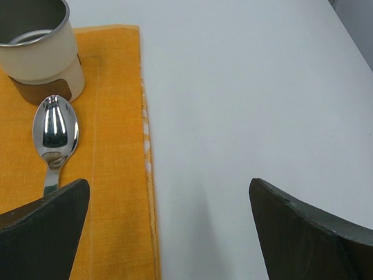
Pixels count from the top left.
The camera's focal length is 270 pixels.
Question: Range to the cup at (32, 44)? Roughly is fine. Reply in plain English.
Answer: From the viewpoint of this photo, the cup at (32, 44) is 8 inches away.

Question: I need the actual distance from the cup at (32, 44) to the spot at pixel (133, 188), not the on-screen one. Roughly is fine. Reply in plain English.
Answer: The direct distance between the cup at (32, 44) and the spot at pixel (133, 188) works out to 5 inches.

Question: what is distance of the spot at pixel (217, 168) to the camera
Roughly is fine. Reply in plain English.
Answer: From the lens, the spot at pixel (217, 168) is about 10 inches away.

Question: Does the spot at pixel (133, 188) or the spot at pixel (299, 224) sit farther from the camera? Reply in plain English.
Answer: Depth comparison of the spot at pixel (133, 188) and the spot at pixel (299, 224): the farther is the spot at pixel (133, 188).

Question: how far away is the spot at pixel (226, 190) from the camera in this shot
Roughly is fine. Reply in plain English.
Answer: Seen from the camera, the spot at pixel (226, 190) lies at a depth of 9 inches.

